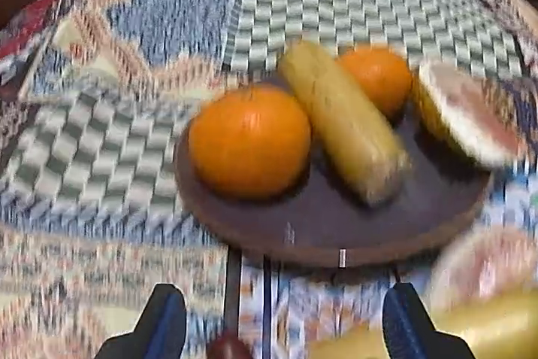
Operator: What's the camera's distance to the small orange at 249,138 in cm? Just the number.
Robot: 23.3
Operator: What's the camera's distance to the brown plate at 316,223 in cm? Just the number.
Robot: 24.1
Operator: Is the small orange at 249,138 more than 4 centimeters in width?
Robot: yes
